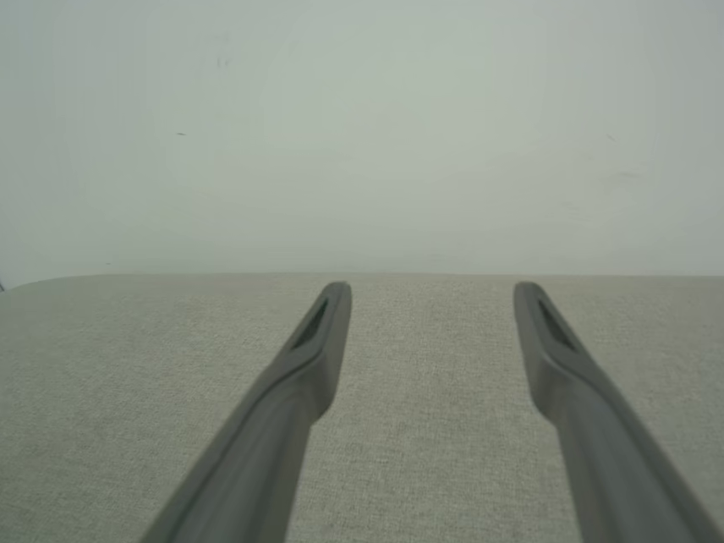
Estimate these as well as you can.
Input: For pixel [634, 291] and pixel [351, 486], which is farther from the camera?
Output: Pixel [634, 291]
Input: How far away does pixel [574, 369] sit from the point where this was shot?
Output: 0.073 m
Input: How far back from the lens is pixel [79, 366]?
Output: 0.421 m
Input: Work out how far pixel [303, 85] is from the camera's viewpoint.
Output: 0.589 m
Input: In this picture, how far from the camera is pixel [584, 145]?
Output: 0.509 m
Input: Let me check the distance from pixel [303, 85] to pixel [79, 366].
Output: 0.427 m
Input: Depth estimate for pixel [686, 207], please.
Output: 0.500 m
